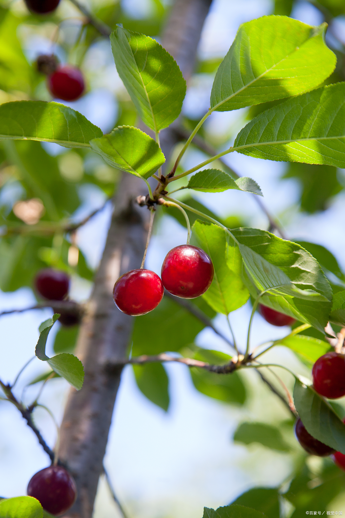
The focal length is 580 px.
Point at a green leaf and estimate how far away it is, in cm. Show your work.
Pixel: (271, 62)
Endpoints: (211, 91), (323, 39)
Span in pixels = sqrt((323 - 211)^2 + (91 - 39)^2) = 123 px
Physical span: about 4.1 cm
Depth = focal length * physical span / span in pixels = 580 * 4.1 / 123 = 19.3 cm
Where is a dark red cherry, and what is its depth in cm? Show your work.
Pixel: (187, 271)
Endpoints: (186, 244), (187, 298)
Span in pixels = sqrt((187 - 186)^2 + (298 - 244)^2) = 54 px
Physical span: about 1.9 cm
Depth = focal length * physical span / span in pixels = 580 * 1.9 / 54 = 20.4 cm
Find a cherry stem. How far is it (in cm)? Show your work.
Pixel: (148, 237)
Endpoints: (141, 269), (153, 209)
Span in pixels = sqrt((153 - 141)^2 + (269 - 209)^2) = 61 px
Physical span: about 2.3 cm
Depth = focal length * physical span / span in pixels = 580 * 2.3 / 61 = 21.9 cm
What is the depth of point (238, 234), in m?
0.21
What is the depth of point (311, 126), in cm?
19.5
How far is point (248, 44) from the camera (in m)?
0.19
